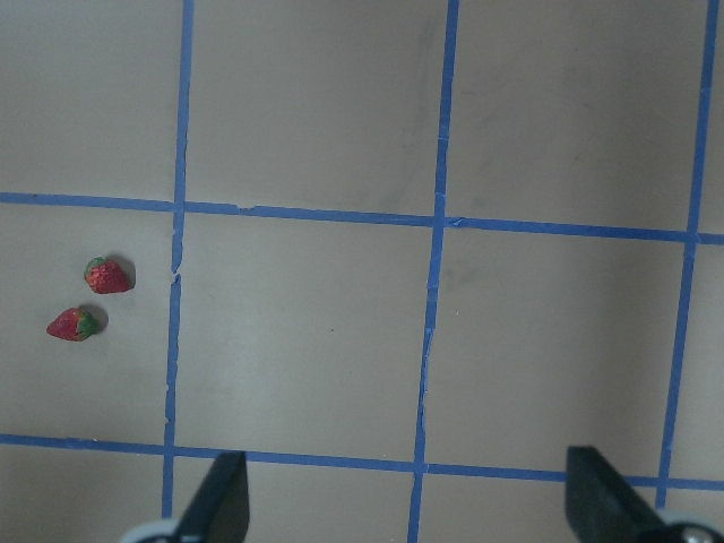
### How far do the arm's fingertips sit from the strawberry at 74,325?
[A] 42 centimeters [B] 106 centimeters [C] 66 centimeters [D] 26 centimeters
[A] 42 centimeters

